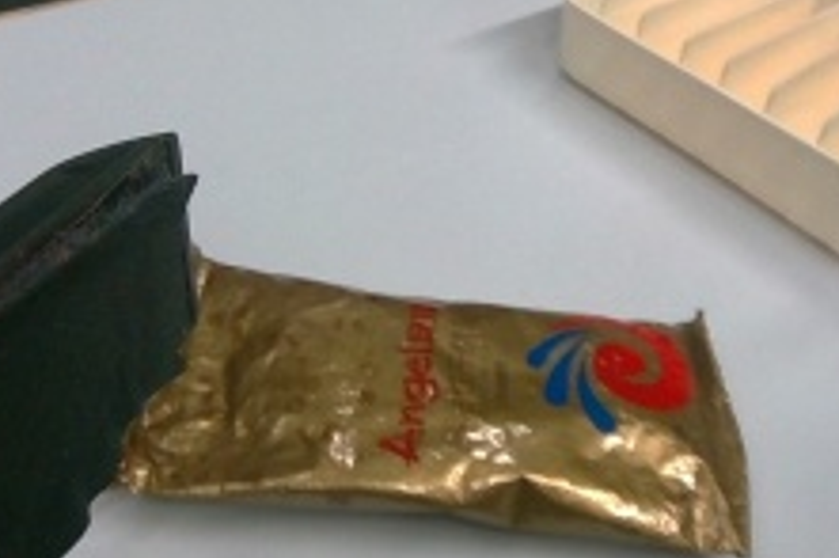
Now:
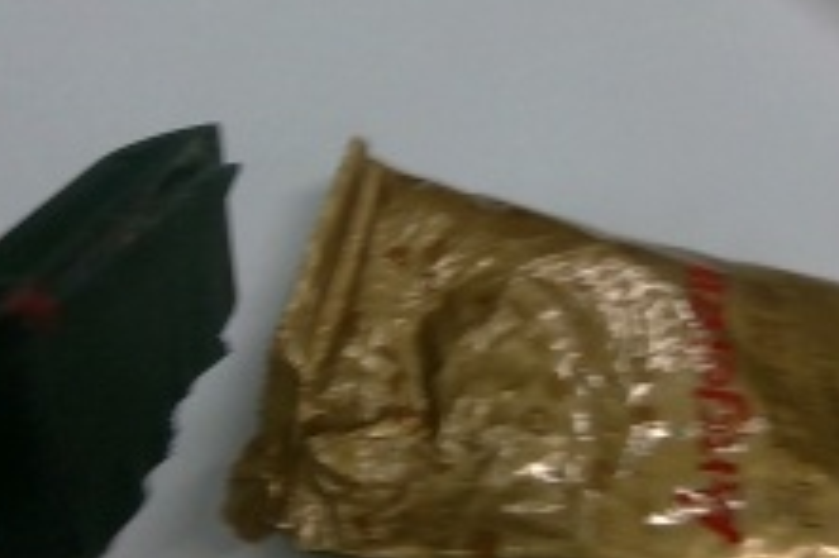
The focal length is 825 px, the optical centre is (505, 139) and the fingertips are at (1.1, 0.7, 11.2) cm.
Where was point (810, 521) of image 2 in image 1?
[466, 447]
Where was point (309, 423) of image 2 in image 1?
[150, 425]
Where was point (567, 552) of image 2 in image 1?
[305, 478]
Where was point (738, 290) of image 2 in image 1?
[447, 317]
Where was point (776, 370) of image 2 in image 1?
[464, 363]
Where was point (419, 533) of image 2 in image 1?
[213, 477]
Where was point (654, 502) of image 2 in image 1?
[365, 445]
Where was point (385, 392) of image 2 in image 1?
[201, 402]
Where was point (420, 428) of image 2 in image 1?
[223, 419]
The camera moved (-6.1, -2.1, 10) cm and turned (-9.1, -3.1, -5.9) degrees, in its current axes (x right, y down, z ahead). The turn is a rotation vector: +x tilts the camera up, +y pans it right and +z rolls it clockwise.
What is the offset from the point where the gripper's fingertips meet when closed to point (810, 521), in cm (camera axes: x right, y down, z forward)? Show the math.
Same point in image 1: (466, 447)
Lens distortion: small
Corrected for the turn = (466, 447) rotated by (9.1, 3.1, 5.9) degrees = (488, 302)
Disparity in x = 488 - 810 = -322 px
Pixels from centre = 488 - 505 = -17 px
Depth = (focal length × move right - pixels from centre × move ahead) / disparity = (825 × (-6.1) - (-17) × 10) / (-322) = (-5032.5 - (-170)) / (-322) = -4862.5 / (-322) = 15.1 cm
Right of the camera = (x - centre x) × depth / focal length = (810 - 505) × 15.1 / 825 = 5.6 cm
Down from the camera = (y - centre y) × depth / focal length = (521 - 139) × 15.1 / 825 = 7.0 cm
From the fingertips = (right, down, depth) - fingertips = (5.6, 7.0, 15.1) - (1.1, 0.7, 11.2) = (4.5, 6.3, 3.9) cm
If I closed now, would that point be between the fingertips? no
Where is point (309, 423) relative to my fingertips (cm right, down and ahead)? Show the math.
Same point in image 1: (150, 425)
Lens distortion: small
Corrected for the turn = (150, 425) rotated by (9.1, 3.1, 5.9) degrees = (194, 248)
Disparity in y = 248 - 423 = -175 px
Pixels from centre = 248 - 139 = 109 px
Depth = (focal length × move down - pixels from centre × move ahead) / disparity = (825 × (-2.1) - 109 × 10) / (-175) = (-1732.5 - 1090) / (-175) = -2822.5 / (-175) = 16.1 cm
Right of the camera = (x - centre x) × depth / focal length = (309 - 505) × 16.1 / 825 = -3.8 cm
Down from the camera = (y - centre y) × depth / focal length = (423 - 139) × 16.1 / 825 = 5.5 cm
From the fingertips = (right, down, depth) - fingertips = (-3.8, 5.5, 16.1) - (1.1, 0.7, 11.2) = (-4.9, 4.8, 4.9) cm
If I closed now, would that point be between the fingertips? no
